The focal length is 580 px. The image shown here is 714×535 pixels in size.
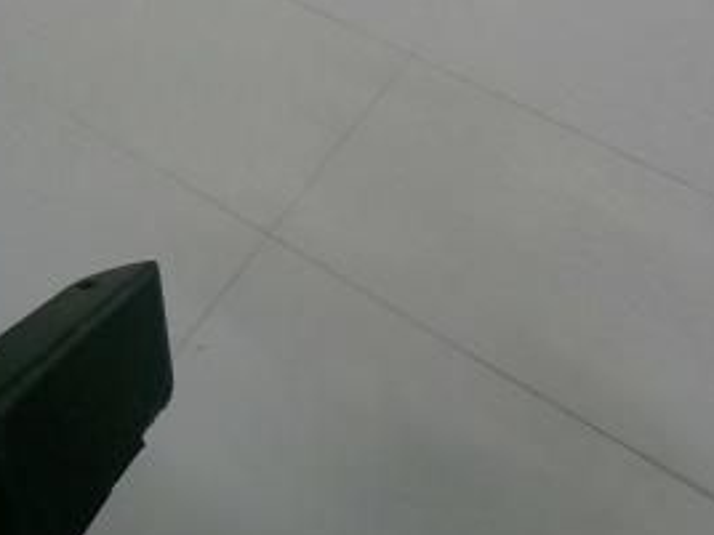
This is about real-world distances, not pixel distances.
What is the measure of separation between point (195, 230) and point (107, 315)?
133mm

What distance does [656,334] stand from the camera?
0.177 m

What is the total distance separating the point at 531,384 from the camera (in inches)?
6.91

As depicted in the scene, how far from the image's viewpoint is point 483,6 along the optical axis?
0.765 ft

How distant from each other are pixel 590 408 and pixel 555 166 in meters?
0.085

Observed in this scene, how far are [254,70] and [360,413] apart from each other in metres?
0.139

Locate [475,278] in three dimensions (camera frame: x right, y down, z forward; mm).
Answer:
(40, 3, 190)

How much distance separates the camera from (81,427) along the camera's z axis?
7.0 centimetres

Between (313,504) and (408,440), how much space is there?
0.108 feet

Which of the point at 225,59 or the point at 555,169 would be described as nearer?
the point at 555,169

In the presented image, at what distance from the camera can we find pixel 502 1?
0.766ft

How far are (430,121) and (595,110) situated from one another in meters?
0.062

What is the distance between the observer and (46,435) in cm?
6.4

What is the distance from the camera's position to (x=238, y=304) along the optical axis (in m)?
0.194

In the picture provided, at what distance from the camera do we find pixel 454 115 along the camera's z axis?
0.214 meters

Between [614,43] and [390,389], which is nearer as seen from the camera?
[390,389]

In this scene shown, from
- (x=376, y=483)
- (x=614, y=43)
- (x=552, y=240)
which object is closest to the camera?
(x=376, y=483)

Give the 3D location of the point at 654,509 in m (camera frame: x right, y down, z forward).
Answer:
(0.084, 0.069, 0.159)

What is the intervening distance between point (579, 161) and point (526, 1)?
0.079m

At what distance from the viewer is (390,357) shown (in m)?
0.183

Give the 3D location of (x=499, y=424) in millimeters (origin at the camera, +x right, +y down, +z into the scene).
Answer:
(43, 47, 172)

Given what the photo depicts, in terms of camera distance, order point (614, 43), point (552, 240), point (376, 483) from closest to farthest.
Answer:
point (376, 483) → point (552, 240) → point (614, 43)

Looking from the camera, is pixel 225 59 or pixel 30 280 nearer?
pixel 30 280
